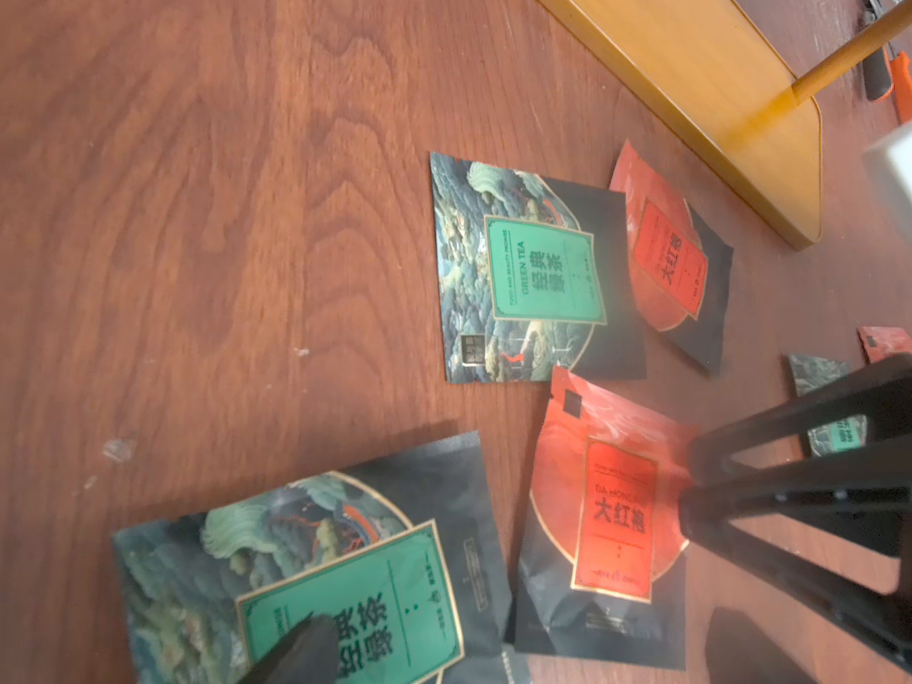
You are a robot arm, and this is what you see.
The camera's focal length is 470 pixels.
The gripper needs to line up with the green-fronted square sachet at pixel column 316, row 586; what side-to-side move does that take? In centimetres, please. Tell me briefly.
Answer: Maybe 5.4 cm to the left.
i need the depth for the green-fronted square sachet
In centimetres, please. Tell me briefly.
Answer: 12.0 cm, roughly.
